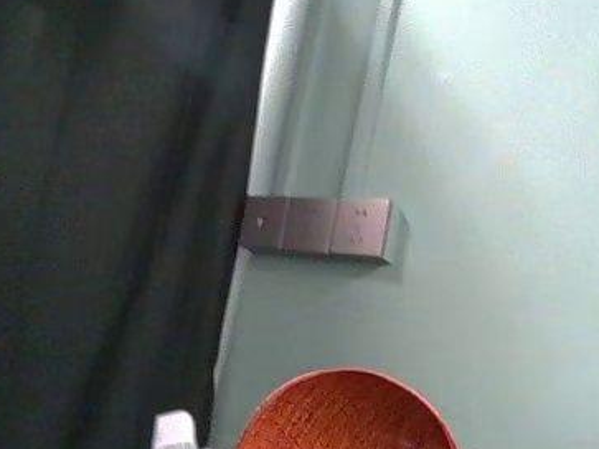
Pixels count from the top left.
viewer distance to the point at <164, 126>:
0.990 m
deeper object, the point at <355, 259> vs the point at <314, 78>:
the point at <314, 78>
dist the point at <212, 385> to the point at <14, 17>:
0.603 m
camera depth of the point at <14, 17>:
0.842 m
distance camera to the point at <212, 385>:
1.029 m
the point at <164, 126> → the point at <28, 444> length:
0.493 m
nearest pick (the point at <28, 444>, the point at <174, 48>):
the point at <28, 444>
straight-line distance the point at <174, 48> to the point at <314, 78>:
0.240 m
